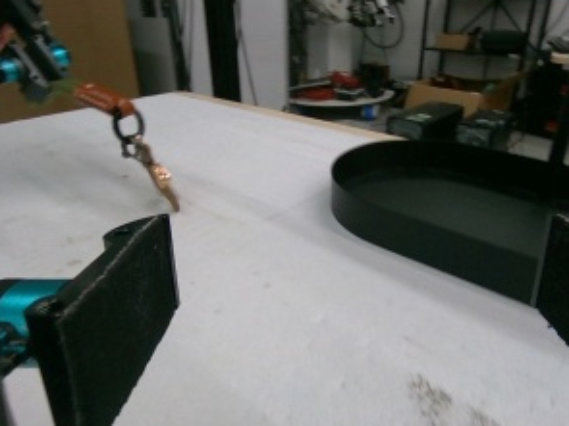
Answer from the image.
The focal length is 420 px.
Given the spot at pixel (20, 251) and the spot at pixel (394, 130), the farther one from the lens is the spot at pixel (394, 130).
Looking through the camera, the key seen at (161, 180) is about 32.8 cm away.
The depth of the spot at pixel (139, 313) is 7.8 cm.
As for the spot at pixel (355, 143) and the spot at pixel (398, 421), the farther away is the spot at pixel (355, 143).
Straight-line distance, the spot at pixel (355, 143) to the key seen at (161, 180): 23.7 cm.
